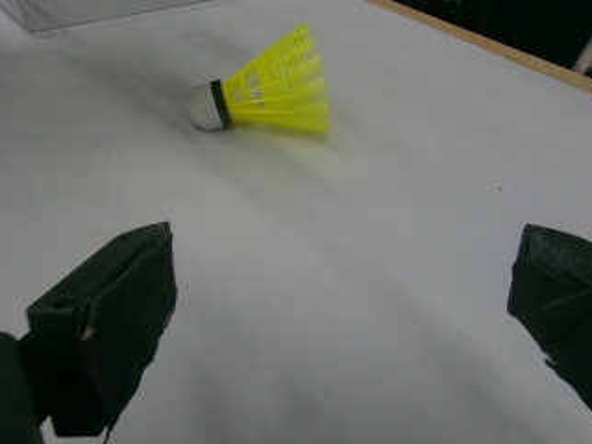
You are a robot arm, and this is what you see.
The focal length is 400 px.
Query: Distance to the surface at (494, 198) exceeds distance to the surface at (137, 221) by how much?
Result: 0.037m
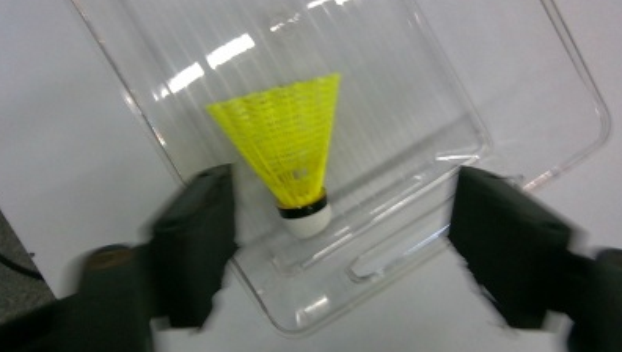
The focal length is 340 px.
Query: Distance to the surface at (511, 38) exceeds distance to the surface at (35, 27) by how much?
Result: 0.028m
